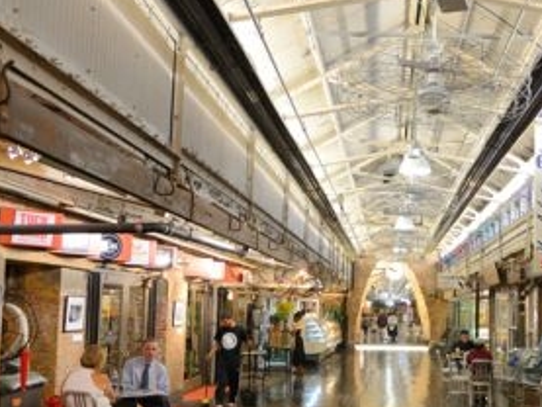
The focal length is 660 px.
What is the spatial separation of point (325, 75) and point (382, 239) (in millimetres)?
20248

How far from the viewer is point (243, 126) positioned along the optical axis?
8696 mm

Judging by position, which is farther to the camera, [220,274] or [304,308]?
[304,308]

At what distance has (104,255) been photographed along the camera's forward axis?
822 centimetres

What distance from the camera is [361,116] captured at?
1340 centimetres

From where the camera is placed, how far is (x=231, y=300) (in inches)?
637

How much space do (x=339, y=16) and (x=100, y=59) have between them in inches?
239

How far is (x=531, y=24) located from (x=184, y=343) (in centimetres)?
781

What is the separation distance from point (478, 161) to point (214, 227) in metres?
5.30

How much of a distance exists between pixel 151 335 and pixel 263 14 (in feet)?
18.3

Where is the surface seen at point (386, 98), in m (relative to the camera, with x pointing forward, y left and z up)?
(9.85, -1.74, 1.54)

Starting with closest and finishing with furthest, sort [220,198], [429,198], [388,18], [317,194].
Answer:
[220,198] → [388,18] → [317,194] → [429,198]

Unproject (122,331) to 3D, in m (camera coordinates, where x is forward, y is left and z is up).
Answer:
(9.65, 1.96, -1.80)

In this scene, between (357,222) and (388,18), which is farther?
(357,222)

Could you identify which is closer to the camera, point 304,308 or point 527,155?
point 527,155

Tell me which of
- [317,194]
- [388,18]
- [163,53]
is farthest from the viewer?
[317,194]

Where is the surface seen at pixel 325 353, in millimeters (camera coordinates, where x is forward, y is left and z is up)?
(19345, -1649, -4425)

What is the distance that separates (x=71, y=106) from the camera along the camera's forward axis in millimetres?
4163

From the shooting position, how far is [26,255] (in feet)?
23.2

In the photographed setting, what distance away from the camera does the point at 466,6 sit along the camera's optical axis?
6064 millimetres

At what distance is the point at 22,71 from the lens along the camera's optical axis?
366cm

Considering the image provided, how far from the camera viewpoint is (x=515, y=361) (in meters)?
10.3

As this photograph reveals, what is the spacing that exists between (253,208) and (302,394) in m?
4.69
